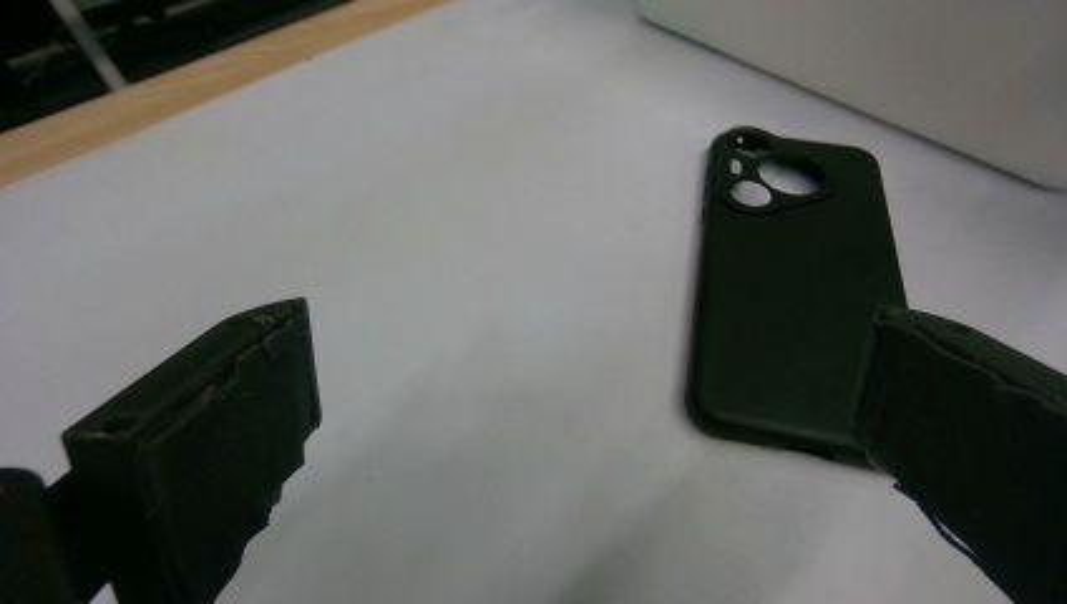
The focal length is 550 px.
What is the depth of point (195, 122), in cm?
30.5
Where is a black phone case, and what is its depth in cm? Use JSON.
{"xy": [798, 278], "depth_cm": 21.1}
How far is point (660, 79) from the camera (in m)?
0.321
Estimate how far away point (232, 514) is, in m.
0.069
